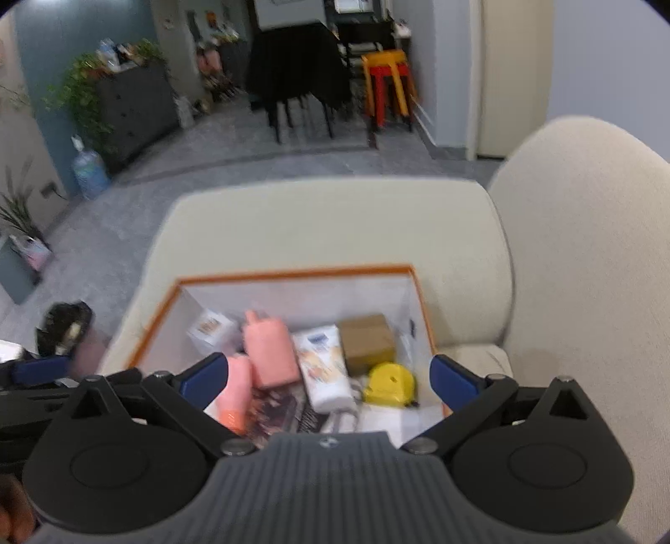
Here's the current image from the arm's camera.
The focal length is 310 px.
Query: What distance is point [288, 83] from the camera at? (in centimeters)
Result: About 163 cm.
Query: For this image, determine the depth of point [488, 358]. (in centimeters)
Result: About 37 cm.
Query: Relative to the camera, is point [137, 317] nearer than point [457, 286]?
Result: No.
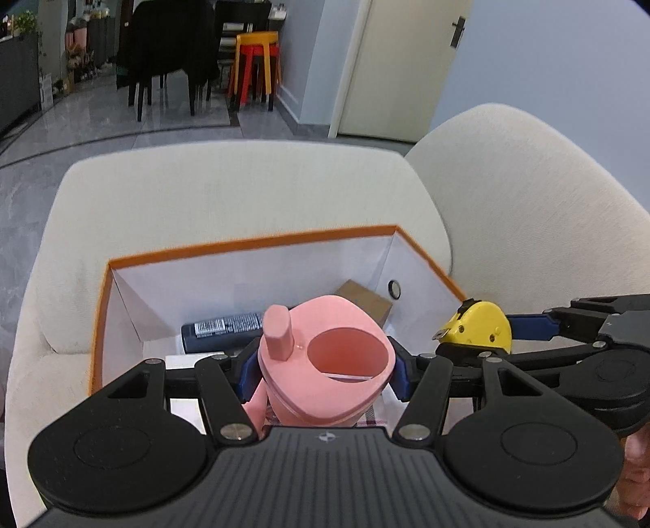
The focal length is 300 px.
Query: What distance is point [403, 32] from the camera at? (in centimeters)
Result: About 127 cm.
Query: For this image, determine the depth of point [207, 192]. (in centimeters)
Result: About 34 cm.
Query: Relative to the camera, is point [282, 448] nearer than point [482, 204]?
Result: Yes.
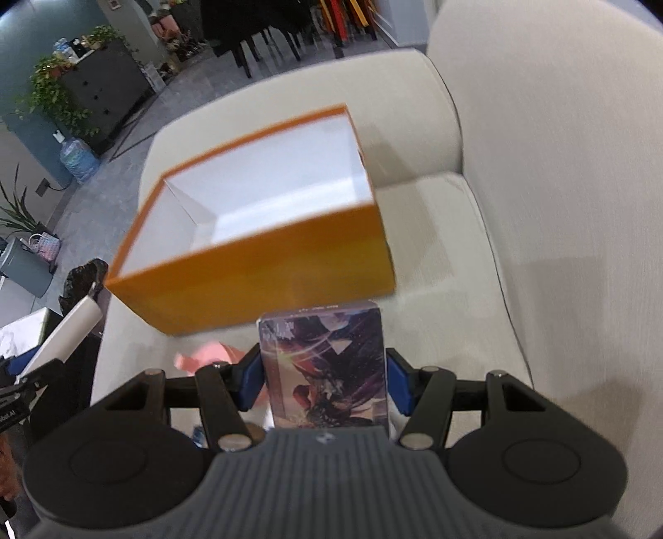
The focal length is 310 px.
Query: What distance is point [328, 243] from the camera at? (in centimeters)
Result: About 24 cm.
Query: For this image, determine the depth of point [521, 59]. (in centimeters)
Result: About 20 cm.
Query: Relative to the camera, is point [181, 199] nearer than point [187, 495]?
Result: No.
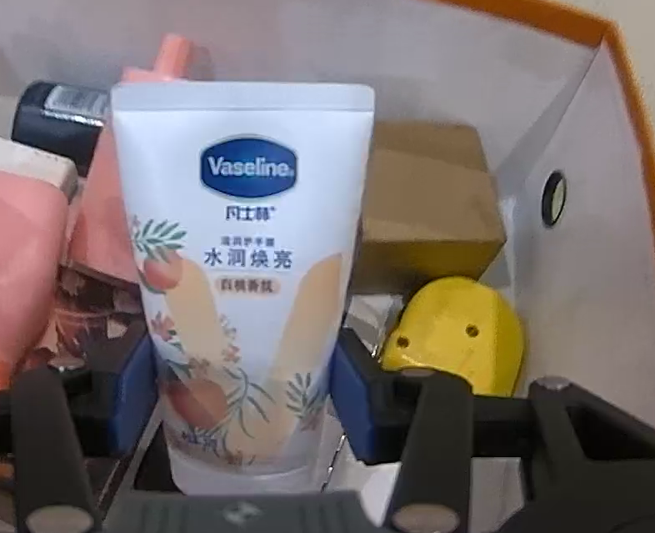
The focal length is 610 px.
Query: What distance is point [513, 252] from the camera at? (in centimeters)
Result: About 27 cm.
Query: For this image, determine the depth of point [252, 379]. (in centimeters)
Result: About 13 cm.
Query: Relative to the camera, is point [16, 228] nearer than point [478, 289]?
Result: Yes.
